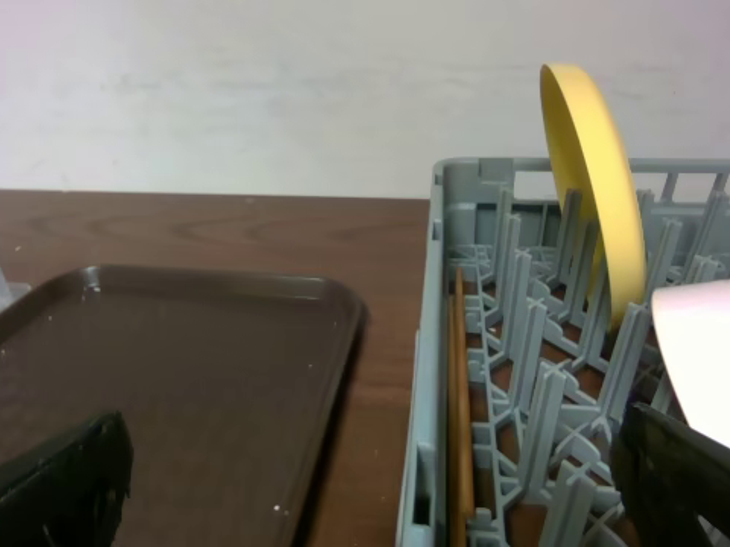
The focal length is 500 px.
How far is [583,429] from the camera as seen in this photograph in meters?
0.274

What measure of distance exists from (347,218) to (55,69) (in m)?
0.409

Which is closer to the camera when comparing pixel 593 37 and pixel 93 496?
pixel 93 496

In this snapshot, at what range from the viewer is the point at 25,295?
1.421 ft

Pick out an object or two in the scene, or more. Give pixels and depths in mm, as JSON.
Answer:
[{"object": "wooden chopstick", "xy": [464, 421], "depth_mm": 282}]

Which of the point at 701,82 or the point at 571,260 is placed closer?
the point at 571,260

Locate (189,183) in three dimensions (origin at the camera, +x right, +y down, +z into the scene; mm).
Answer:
(-231, -119, 647)

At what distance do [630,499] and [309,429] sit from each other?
23.6 cm

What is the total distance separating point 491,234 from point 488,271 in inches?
1.66

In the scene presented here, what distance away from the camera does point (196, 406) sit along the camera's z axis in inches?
12.84

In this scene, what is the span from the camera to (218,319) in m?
0.407

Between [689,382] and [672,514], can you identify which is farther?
[689,382]

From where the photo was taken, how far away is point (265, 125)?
59.0 cm

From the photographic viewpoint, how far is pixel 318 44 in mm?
534

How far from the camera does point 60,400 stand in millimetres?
337

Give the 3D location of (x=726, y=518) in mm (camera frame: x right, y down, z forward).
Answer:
(50, 34, 68)

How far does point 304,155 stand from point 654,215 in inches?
14.96

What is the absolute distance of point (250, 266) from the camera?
48.4 centimetres
